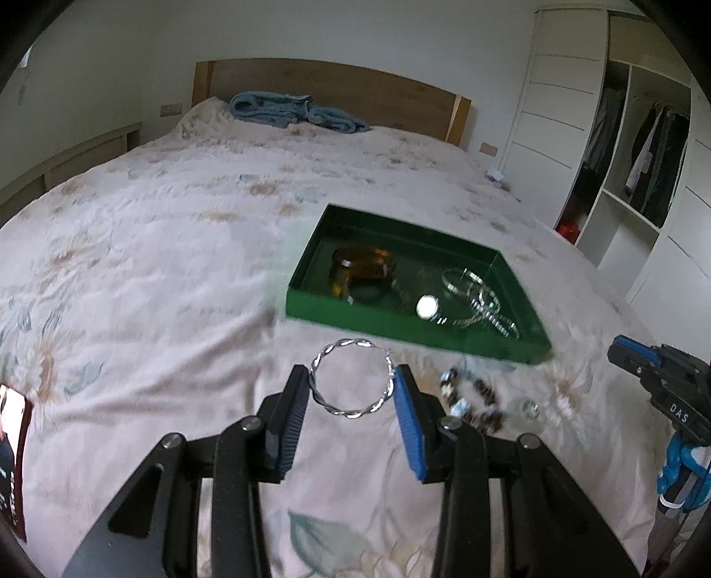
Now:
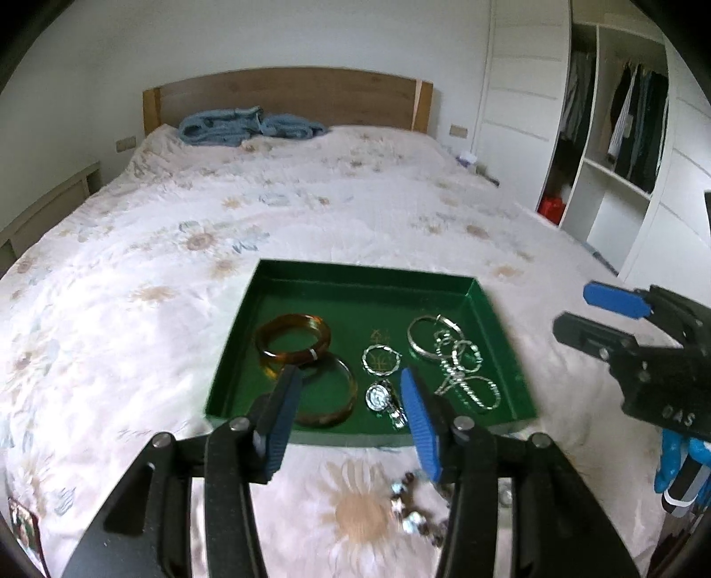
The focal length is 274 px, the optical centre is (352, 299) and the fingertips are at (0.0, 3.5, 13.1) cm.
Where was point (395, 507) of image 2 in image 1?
[445, 392]
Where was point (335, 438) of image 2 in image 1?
[393, 332]
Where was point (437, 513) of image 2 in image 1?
[479, 408]
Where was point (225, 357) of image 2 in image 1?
[301, 262]
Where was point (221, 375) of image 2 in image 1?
[298, 273]
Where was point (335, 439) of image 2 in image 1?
[393, 333]
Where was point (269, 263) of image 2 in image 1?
[336, 209]
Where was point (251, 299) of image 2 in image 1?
[320, 230]
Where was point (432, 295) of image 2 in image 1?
[463, 258]
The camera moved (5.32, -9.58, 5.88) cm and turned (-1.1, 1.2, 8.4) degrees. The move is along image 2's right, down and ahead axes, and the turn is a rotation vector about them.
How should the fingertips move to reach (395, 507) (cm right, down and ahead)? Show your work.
In image 1: (445, 392)
Lens distortion: too large to triangulate
Depth by eye ~ 16.2 cm
Right of the camera ~ 3.3 cm
Down from the camera ~ 15.9 cm
From the fingertips = (right, down, depth) - fingertips = (3.3, 15.9, 16.2) - (0.0, 3.5, 13.1) = (3.3, 12.4, 3.1) cm
Between the fingers? no
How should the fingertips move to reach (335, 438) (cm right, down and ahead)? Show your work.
In image 1: (393, 332)
Lens distortion: too large to triangulate
Depth by eye ~ 18.9 cm
Right of the camera ~ -1.3 cm
Down from the camera ~ 10.6 cm
From the fingertips = (right, down, depth) - fingertips = (-1.3, 10.6, 18.9) - (0.0, 3.5, 13.1) = (-1.3, 7.1, 5.8) cm
Between the fingers? no
